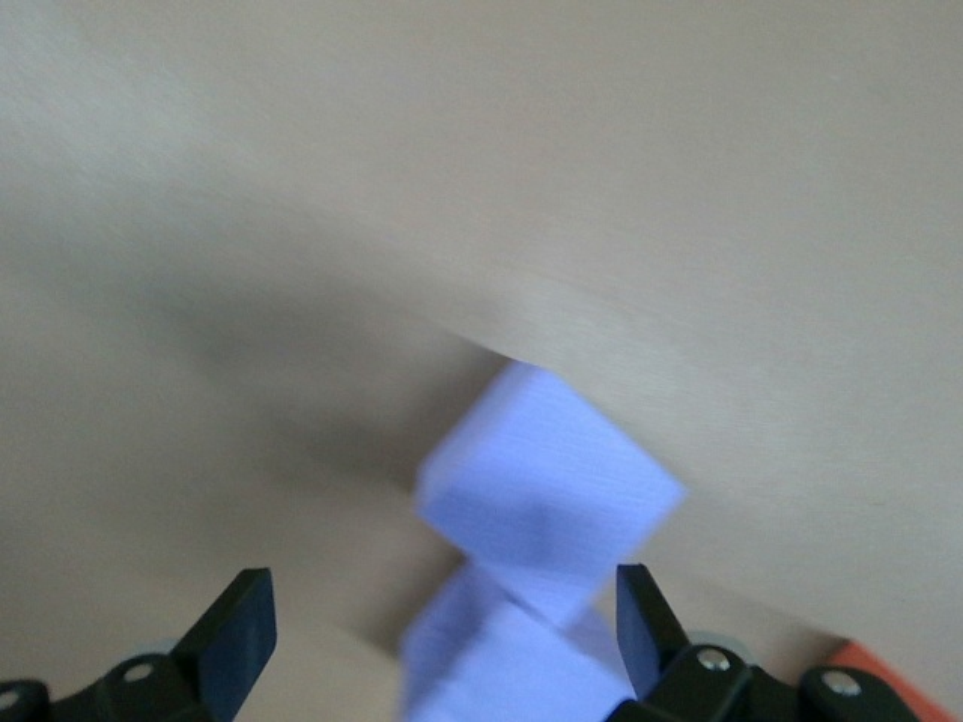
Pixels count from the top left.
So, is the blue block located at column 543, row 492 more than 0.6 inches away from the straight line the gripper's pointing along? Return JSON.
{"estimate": true}
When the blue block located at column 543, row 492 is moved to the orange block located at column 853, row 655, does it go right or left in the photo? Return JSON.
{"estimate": "right"}
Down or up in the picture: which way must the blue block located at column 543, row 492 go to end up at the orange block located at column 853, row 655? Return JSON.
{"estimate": "down"}
